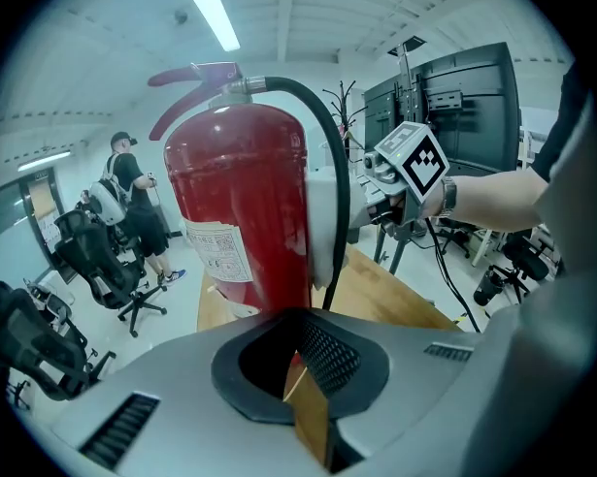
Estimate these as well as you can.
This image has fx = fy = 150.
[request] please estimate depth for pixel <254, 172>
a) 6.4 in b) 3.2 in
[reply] b) 3.2 in
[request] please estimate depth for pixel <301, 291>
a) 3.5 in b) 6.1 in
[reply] b) 6.1 in
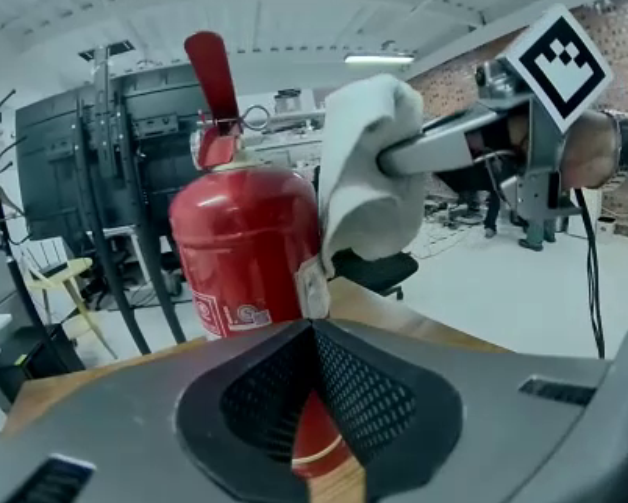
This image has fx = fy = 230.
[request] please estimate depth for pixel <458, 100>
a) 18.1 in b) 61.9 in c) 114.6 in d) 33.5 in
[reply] c) 114.6 in
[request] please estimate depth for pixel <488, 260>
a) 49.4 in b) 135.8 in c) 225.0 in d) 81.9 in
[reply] d) 81.9 in
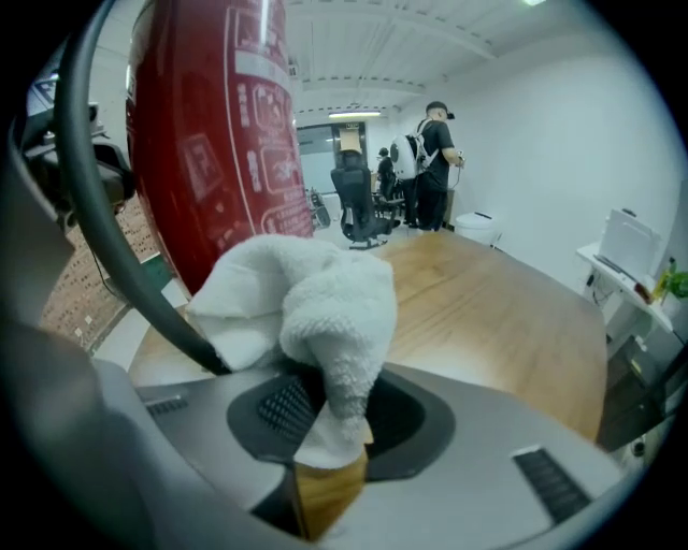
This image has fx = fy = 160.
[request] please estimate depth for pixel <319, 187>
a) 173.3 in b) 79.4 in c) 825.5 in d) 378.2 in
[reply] a) 173.3 in
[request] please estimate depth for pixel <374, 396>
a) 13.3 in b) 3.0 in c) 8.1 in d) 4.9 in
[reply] b) 3.0 in
